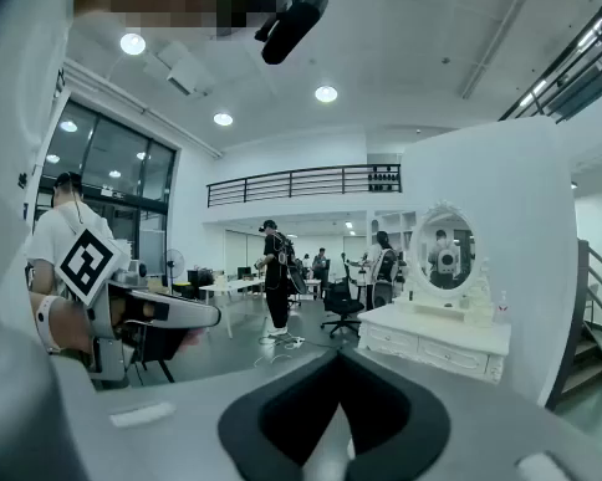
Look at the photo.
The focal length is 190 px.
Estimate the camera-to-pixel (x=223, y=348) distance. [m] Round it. 2.2m
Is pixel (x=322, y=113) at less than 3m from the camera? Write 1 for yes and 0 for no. 0
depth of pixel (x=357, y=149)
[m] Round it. 4.9m
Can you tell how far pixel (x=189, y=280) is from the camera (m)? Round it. 4.8m
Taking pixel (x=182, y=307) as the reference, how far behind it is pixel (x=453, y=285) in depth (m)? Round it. 0.9m
